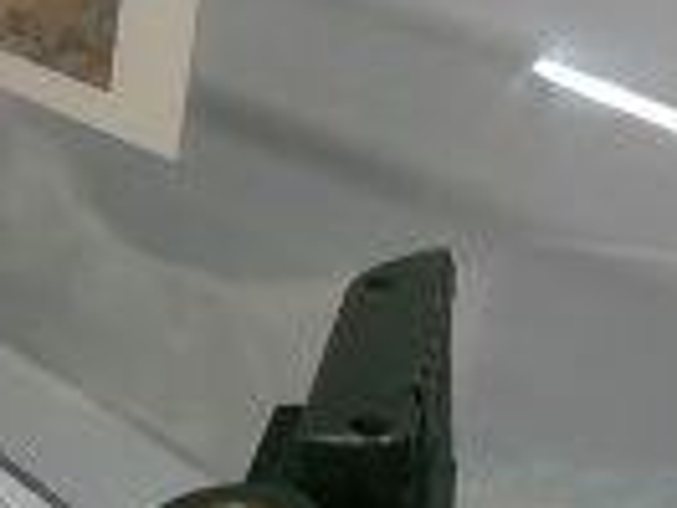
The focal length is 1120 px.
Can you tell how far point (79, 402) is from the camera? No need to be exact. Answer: 21 cm
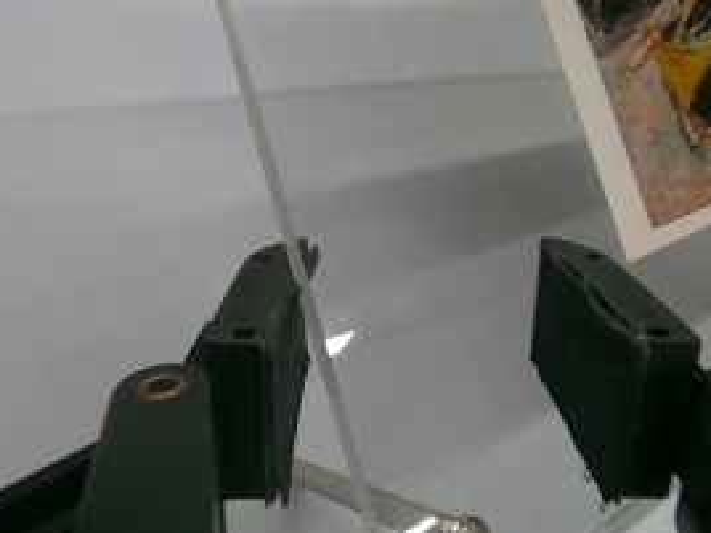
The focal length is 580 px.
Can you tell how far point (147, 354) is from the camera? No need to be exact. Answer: 16 cm
